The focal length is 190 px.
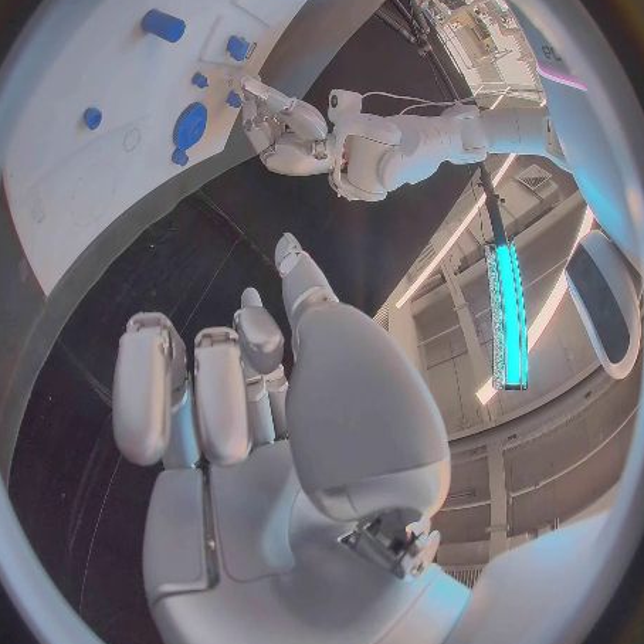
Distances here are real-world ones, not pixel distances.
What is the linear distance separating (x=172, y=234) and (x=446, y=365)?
11.070 ft

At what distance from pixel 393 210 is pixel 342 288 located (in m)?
0.539

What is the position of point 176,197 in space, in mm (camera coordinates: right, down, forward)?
(-286, -202, 282)

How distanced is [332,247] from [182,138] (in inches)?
40.35

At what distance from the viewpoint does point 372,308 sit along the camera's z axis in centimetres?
144.2

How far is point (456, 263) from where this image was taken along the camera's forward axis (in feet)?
9.537

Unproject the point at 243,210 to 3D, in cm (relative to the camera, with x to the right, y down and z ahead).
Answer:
(-39.8, -46.2, 86.9)

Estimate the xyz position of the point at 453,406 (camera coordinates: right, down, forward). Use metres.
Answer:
(1.922, 0.967, 2.325)

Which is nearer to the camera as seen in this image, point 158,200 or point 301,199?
point 158,200

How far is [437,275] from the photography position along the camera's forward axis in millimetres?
2859

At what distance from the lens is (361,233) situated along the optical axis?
3.756 feet

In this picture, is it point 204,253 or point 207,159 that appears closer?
point 207,159

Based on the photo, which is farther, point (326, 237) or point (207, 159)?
point (326, 237)

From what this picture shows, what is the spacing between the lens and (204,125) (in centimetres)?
19.2

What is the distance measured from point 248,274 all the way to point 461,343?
3036 mm

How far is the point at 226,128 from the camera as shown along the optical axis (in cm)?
27.9

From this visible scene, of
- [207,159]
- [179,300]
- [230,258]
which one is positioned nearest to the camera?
[207,159]

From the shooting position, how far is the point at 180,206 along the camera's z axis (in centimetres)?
61.6

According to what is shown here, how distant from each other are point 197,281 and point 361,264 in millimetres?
972

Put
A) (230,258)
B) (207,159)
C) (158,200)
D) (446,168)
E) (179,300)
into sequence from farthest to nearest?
(446,168) → (230,258) → (179,300) → (207,159) → (158,200)

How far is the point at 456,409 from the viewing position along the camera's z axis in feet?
7.482

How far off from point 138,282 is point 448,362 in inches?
136.53

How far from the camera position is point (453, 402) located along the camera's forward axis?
235.1 centimetres
